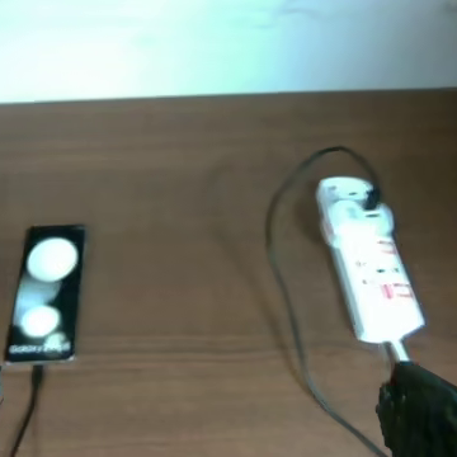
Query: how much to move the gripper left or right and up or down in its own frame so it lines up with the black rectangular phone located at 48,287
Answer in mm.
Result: left 161, down 177
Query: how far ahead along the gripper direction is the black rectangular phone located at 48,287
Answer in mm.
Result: 313
